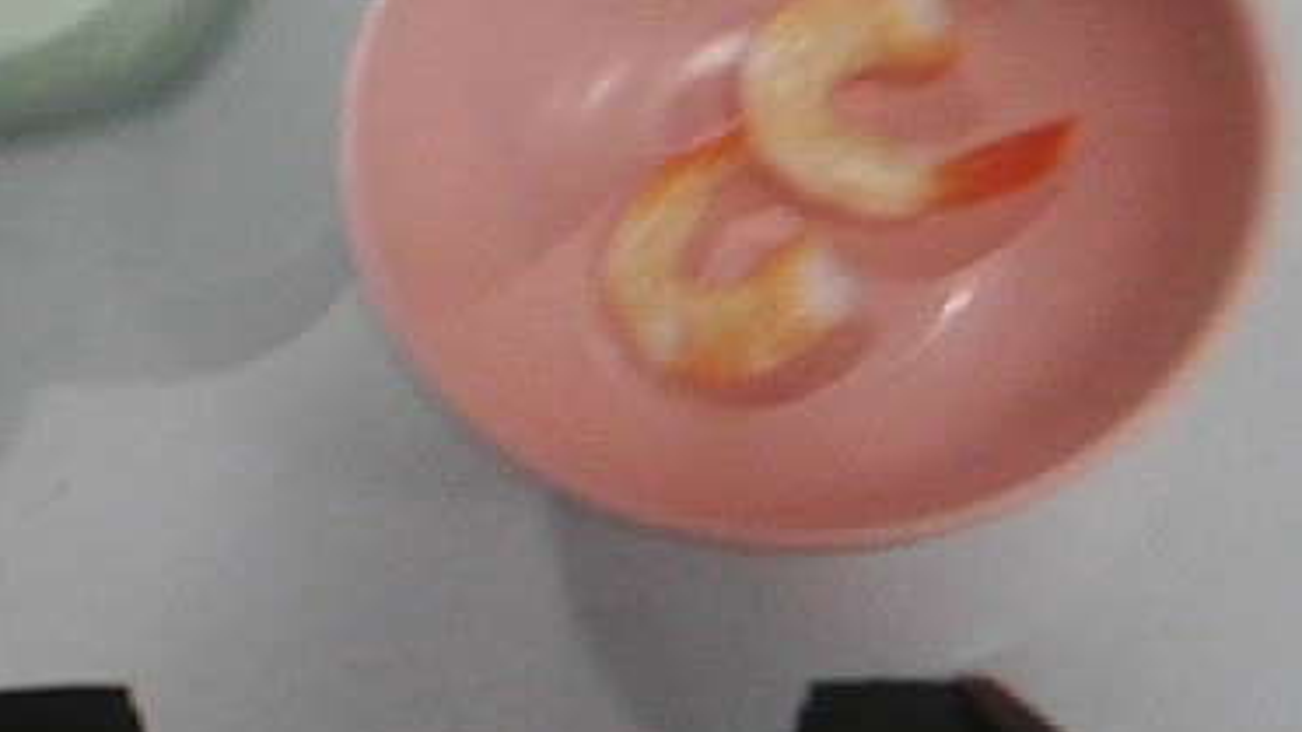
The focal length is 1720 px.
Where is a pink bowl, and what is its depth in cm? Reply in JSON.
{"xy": [561, 19], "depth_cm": 29.2}
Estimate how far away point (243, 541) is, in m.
0.314
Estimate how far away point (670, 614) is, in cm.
28.9
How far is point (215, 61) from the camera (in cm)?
35.1
